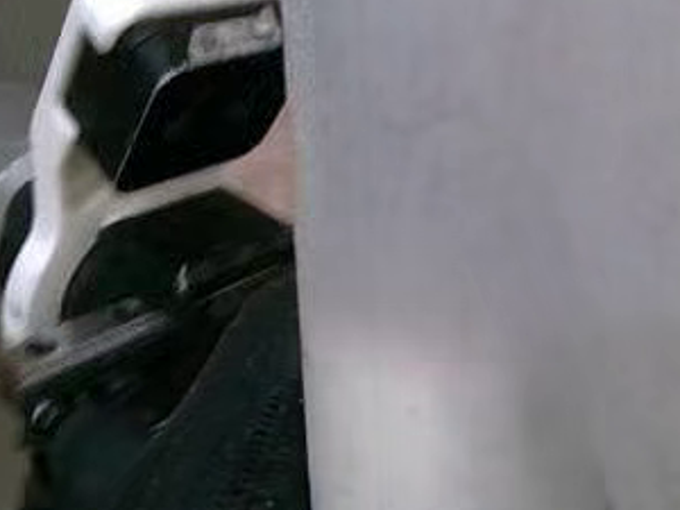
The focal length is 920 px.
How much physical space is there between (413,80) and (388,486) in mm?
26

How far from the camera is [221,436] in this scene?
0.226 feet

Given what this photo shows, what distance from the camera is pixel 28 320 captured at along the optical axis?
0.690ft

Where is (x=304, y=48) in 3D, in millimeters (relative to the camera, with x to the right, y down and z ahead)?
(-2, -13, 60)

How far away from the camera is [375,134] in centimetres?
5.6

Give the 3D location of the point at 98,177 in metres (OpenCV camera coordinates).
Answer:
(-0.049, -0.016, 0.195)

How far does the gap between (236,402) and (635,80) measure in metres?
0.04

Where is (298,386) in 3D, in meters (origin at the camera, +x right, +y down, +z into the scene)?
(-0.003, 0.010, 0.071)

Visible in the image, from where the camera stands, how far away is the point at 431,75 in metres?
0.05

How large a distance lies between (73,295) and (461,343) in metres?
0.17

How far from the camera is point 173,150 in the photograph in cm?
19.4

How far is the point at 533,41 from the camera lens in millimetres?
52

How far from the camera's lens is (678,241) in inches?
2.04

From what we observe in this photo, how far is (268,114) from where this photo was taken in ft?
0.67

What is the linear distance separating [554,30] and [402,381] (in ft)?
0.08

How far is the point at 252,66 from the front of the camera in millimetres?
186
